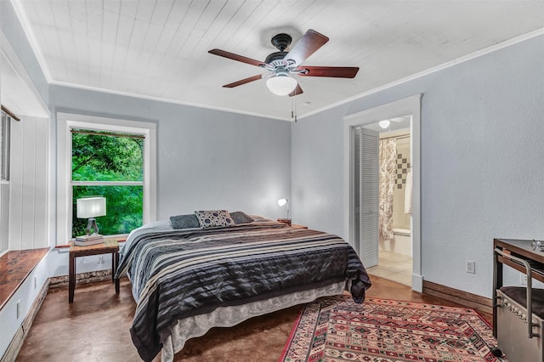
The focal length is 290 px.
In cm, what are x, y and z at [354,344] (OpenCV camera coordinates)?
(60, 118, 211)

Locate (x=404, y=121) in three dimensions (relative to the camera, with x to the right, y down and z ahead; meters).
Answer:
(1.95, -0.88, 4.30)

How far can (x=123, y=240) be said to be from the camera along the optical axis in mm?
3732

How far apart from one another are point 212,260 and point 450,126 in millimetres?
2650

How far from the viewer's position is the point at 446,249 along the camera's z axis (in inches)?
118

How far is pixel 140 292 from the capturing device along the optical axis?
84.5 inches

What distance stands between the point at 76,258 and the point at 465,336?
406cm

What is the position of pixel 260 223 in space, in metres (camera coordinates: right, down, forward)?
(-0.14, 0.54, 3.66)

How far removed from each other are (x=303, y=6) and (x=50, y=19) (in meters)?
1.87

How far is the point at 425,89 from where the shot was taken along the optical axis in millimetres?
3176

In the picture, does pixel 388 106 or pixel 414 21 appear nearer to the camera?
pixel 414 21

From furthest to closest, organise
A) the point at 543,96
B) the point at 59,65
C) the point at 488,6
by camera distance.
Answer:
1. the point at 59,65
2. the point at 543,96
3. the point at 488,6

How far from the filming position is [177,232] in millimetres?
3047

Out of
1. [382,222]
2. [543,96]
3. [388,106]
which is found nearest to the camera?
[543,96]

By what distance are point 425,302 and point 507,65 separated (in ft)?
7.60

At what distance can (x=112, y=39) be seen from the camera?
2.45 m

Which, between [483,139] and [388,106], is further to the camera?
[388,106]

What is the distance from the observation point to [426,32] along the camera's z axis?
92.3 inches

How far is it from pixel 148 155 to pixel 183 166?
485 mm

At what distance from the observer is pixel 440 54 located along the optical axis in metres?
2.75

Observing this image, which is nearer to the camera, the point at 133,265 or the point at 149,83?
the point at 133,265

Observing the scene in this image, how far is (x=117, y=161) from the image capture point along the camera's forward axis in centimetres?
392

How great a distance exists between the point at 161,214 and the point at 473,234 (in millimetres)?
3636
